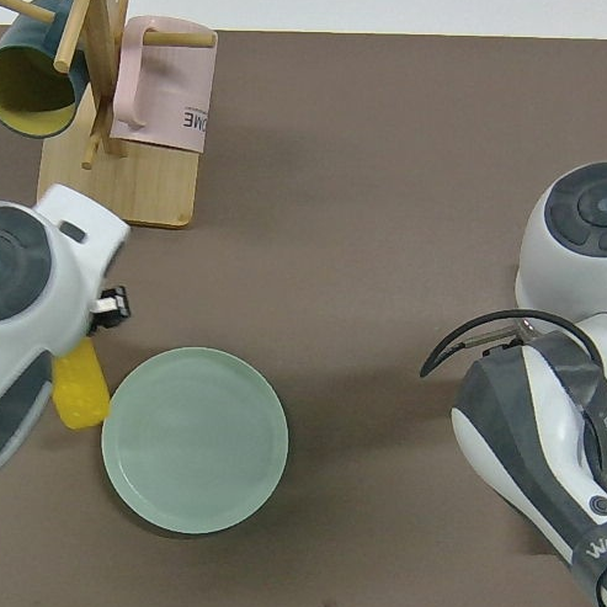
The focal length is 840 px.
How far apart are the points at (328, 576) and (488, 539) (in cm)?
16.4
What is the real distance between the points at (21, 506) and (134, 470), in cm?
11.9
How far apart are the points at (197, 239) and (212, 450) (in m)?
0.220
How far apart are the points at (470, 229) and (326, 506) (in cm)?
32.5
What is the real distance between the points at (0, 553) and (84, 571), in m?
0.086
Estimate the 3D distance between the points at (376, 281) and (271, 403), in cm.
17.1
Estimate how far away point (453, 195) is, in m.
0.877
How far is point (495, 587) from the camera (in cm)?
84.0
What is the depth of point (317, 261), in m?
0.872
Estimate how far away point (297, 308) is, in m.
0.862
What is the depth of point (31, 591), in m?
0.840
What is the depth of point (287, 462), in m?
0.842
